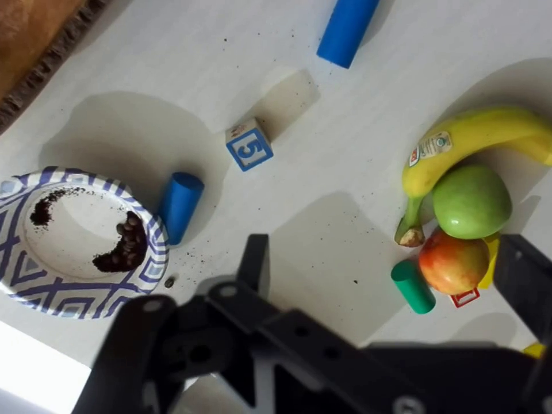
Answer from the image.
> How long would a straight line from the letter block at pixel x=248, y=146 to the banana at pixel x=483, y=135 be (cm)? Reply in plain English.
~20.6cm
> Estimate the letter block's real width, not how big it looks in the image. I need it in cm. Reply in plain English.
The letter block: about 3.2cm.
> What distance is the green apple at pixel x=471, y=202 from the camera at (cm)? Reply in plain English.
Looks like 38.0cm.
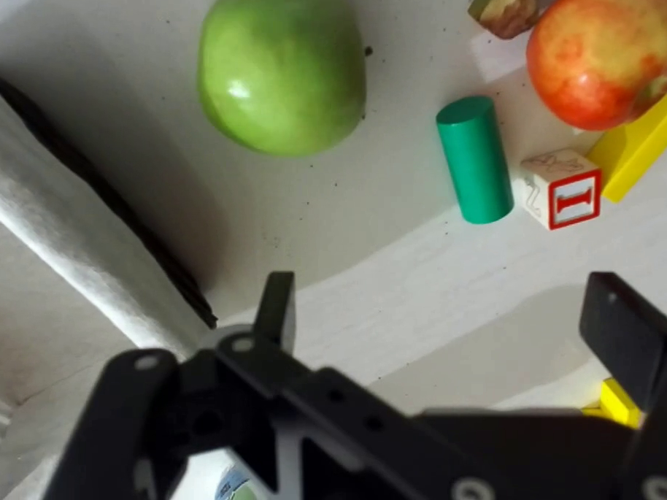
> How long would a straight line from the white liner at pixel x=33, y=201 to the letter block at pixel x=561, y=189 be (cm)? Reply in plain English.
~24.1cm
> Estimate the green cylinder's real width, not how big it looks in the image. I need it in cm. Reply in plain English.
The green cylinder: about 2.8cm.
> What distance is the white liner from the camera at (cm)? Reply in plain English.
Looks like 17.7cm.
